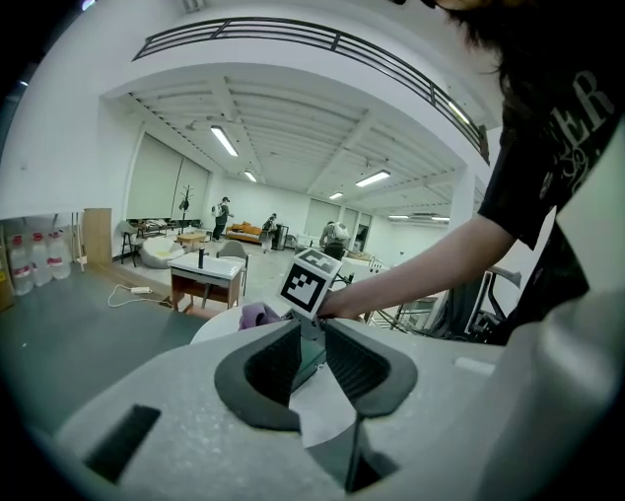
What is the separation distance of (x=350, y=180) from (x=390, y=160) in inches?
66.54

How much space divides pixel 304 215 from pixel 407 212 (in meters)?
3.610

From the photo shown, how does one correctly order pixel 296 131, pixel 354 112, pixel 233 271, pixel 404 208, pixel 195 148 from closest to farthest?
1. pixel 233 271
2. pixel 354 112
3. pixel 296 131
4. pixel 195 148
5. pixel 404 208

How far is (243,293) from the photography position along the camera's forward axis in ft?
7.246

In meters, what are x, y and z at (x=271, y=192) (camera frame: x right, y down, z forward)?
(-1.367, -1.928, 4.675)

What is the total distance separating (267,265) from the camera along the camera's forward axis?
3.843m

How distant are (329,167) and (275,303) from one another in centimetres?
305.1

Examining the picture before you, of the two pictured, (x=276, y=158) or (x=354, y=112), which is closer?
(x=354, y=112)

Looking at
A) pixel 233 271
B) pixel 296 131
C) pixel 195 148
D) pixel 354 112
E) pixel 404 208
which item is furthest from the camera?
pixel 404 208

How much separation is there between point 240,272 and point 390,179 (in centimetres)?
381.7

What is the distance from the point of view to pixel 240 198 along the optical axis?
4.537 meters

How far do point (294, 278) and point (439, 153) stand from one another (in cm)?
289.8

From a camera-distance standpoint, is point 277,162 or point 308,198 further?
point 308,198

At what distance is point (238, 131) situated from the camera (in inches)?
88.74

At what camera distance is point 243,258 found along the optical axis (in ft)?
7.639

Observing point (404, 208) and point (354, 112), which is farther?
point (404, 208)

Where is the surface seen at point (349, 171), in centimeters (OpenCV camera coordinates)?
(92.8, -198.9, 339.6)

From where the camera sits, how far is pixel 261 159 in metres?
3.618

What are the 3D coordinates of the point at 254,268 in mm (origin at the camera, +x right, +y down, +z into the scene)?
(-1376, 440, 3408)

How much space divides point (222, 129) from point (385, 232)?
5241mm

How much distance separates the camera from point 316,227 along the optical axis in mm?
5024

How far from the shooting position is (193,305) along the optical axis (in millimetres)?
1439

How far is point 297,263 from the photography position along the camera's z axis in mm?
204
